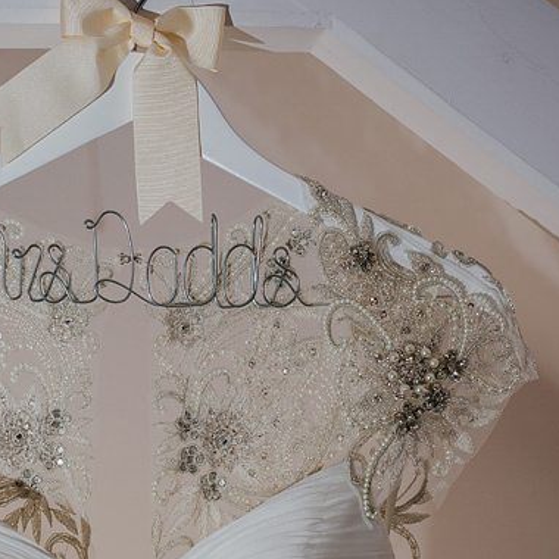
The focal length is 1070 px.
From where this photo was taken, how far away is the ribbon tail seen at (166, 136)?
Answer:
56.8 centimetres
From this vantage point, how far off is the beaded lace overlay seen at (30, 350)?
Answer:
65.5 centimetres
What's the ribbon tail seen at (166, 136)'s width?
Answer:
3.5 centimetres
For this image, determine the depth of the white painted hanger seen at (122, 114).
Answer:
59.0 centimetres
